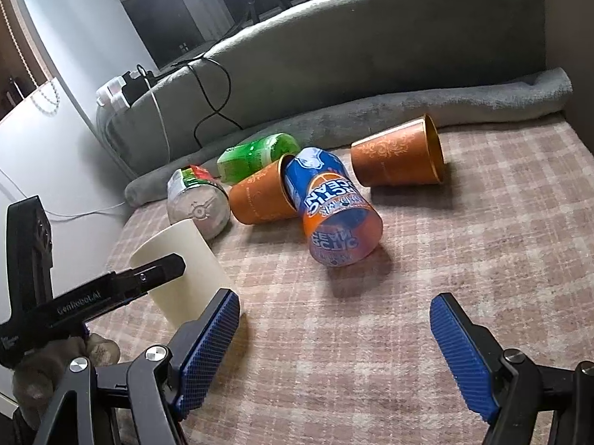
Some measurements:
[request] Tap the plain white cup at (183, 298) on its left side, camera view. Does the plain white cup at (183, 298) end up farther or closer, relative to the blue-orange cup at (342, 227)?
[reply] closer
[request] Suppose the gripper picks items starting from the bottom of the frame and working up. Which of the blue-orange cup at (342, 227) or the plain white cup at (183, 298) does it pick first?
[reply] the plain white cup
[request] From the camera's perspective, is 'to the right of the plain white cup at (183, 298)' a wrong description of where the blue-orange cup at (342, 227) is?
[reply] no
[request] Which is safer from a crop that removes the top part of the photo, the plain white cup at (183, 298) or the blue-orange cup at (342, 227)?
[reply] the plain white cup
